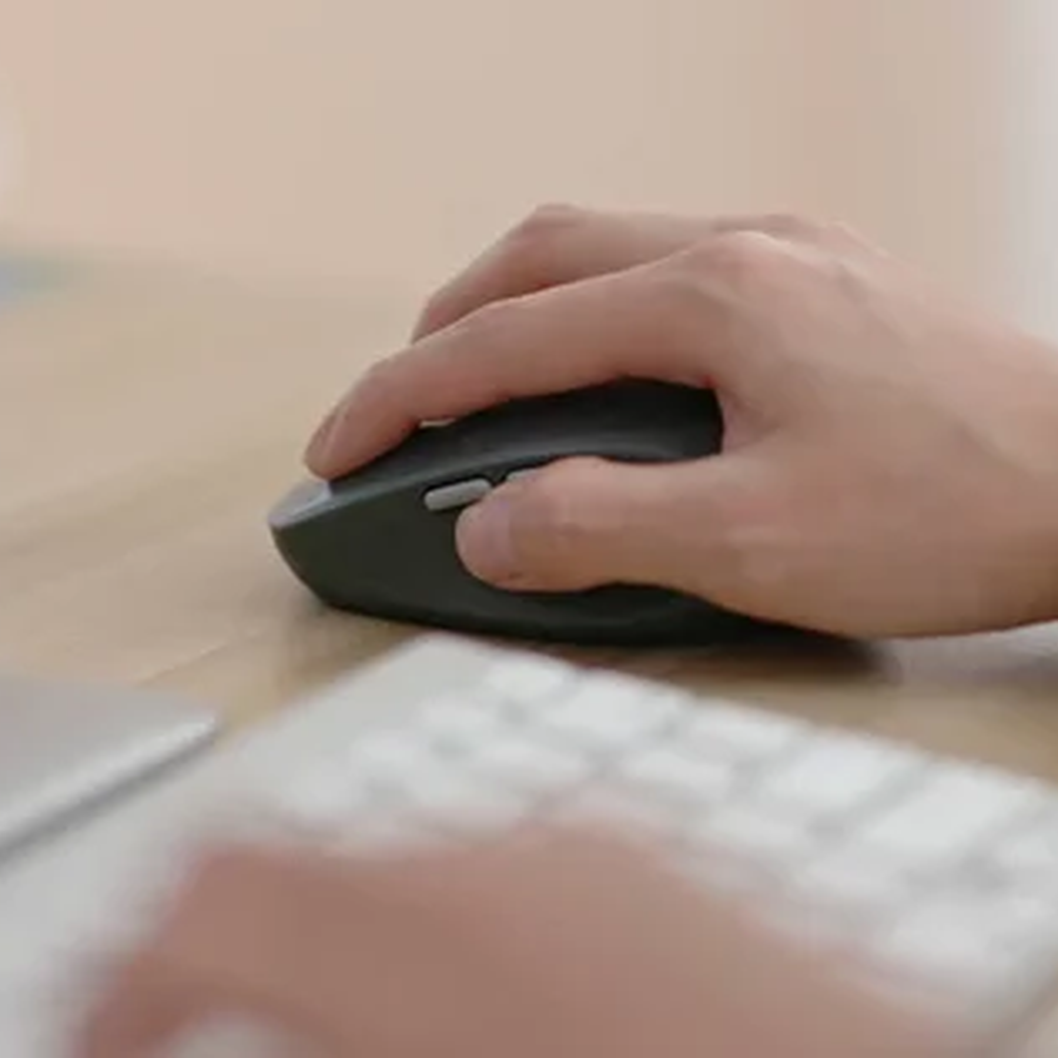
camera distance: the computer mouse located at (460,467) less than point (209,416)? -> Yes.
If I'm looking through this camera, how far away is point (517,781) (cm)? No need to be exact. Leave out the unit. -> 68
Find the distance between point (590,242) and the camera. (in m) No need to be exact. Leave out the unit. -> 0.83
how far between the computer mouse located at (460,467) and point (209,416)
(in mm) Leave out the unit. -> 159
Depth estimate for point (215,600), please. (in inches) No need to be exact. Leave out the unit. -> 32
